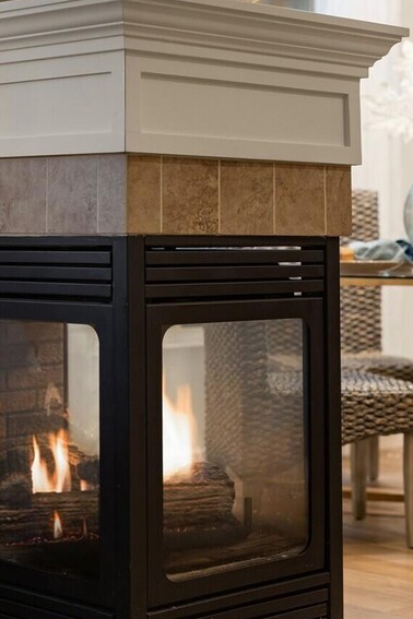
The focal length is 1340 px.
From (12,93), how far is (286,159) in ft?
1.74

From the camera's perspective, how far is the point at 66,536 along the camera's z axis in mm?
2501

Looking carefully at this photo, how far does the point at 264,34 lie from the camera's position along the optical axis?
2436mm

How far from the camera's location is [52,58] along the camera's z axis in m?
2.38

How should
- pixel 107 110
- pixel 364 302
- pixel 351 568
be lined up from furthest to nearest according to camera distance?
pixel 364 302, pixel 351 568, pixel 107 110

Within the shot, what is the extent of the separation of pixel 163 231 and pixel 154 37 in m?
0.34

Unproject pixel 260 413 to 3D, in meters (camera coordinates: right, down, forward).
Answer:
(0.10, 0.20, 2.55)

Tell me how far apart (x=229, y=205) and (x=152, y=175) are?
20 cm

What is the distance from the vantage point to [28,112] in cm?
245

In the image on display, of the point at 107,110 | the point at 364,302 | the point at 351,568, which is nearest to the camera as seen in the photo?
the point at 107,110

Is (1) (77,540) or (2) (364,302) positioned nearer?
(1) (77,540)

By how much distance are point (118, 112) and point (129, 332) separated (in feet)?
1.23

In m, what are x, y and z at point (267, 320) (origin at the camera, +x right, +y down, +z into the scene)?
(0.11, 0.02, 2.55)

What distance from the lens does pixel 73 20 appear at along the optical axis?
2287 millimetres

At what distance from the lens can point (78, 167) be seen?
2374 millimetres

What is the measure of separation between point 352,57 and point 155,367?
29.9 inches

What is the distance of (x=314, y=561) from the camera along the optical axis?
2.67 meters

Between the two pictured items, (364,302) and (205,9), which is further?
(364,302)

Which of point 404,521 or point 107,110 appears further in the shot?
point 404,521

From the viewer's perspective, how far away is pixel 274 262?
8.39ft

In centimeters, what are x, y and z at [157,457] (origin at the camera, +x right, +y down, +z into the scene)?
(-9, 26, 238)

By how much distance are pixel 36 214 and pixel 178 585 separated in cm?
72

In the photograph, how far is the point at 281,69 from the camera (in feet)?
8.26
